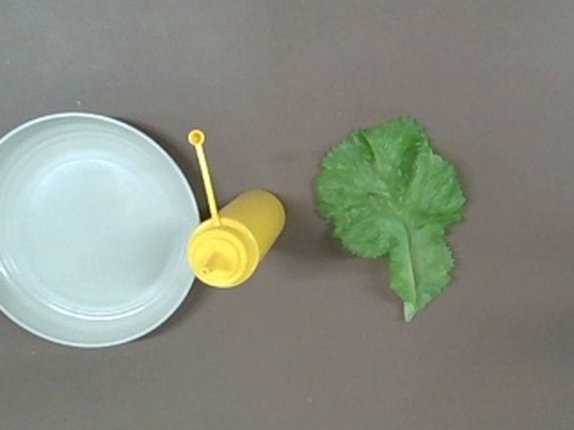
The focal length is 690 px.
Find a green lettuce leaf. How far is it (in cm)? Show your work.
Pixel: (391, 196)
Edge pixels: (343, 140), (452, 269)
Apparent span = √((452 − 343)² + (269 − 140)²) = 169 px
Real span ≈ 14.2 cm
Distance from the camera = focal length × real span ÷ apparent span = 690 × 14.2 ÷ 169 = 58.0 cm
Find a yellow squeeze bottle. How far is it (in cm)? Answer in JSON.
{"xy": [228, 246], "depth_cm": 43.8}
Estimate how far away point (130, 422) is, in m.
0.618
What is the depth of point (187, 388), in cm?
61.2
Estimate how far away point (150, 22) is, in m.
0.562
